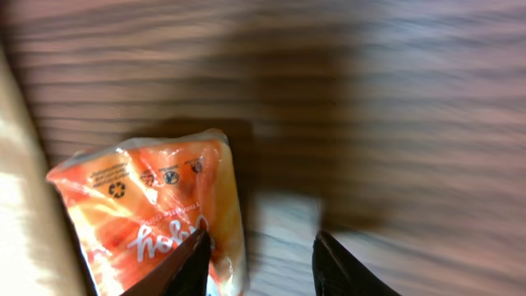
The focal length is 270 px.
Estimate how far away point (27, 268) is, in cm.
11.0
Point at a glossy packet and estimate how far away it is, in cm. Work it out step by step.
Pixel: (146, 189)
Opposite edges: (74, 228), (238, 211)
Apparent size = sqrt((238 - 74)^2 + (228 - 211)^2) = 165 px
Real size: about 5.8 cm
Depth = focal length * real size / apparent size = 270 * 5.8 / 165 = 9.5 cm
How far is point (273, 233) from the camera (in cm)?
10.5
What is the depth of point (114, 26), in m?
0.097
